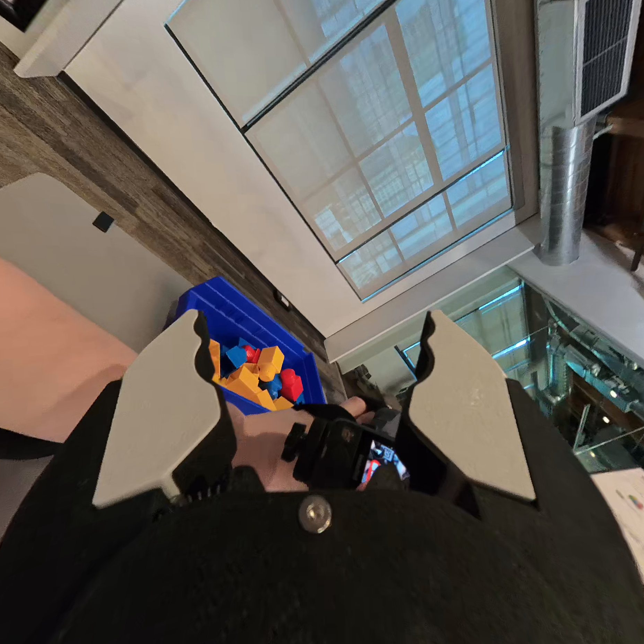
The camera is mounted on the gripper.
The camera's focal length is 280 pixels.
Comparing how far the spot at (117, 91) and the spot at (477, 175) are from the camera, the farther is the spot at (477, 175).
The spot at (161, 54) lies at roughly 1.83 m from the camera.
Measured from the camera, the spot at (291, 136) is 2.36 m away.
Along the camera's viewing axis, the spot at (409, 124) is 2.49 m out.
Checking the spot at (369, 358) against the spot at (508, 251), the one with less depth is the spot at (508, 251).
